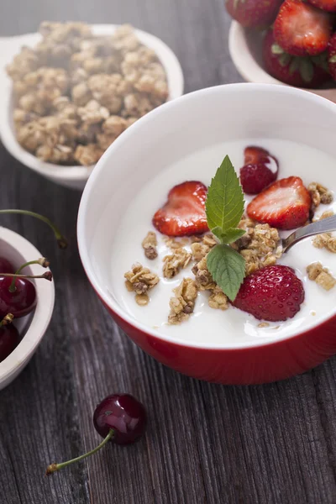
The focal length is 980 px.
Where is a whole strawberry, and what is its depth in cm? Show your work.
Pixel: (271, 294)
Edge pixels: (234, 300), (302, 289)
Span in the image = √((302 - 234)² + (300 - 289)²) = 69 px
Real span ≈ 2.7 cm
Depth = focal length · real span / span in the image = 980 · 2.7 / 69 = 38.3 cm
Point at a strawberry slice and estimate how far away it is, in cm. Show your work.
Pixel: (281, 204)
Edge pixels: (248, 214), (309, 196)
Span in the image = √((309 - 248)² + (214 - 196)²) = 64 px
Real span ≈ 2.7 cm
Depth = focal length · real span / span in the image = 980 · 2.7 / 64 = 41.3 cm
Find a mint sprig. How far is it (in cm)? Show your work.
Pixel: (226, 229)
Edge pixels: (224, 159), (231, 300)
Span in the image = √((231 - 224)² + (300 - 159)²) = 141 px
Real span ≈ 5.7 cm
Depth = focal length · real span / span in the image = 980 · 5.7 / 141 = 39.6 cm
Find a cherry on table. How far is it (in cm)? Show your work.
Pixel: (113, 424)
Edge pixels: (46, 474), (141, 403)
Span in the image = √((141 - 46)² + (474 - 403)²) = 119 px
Real span ≈ 5.1 cm
Depth = focal length · real span / span in the image = 980 · 5.1 / 119 = 42.0 cm
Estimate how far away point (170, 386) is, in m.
0.442
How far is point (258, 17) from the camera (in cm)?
46.0
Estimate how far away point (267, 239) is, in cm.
40.8
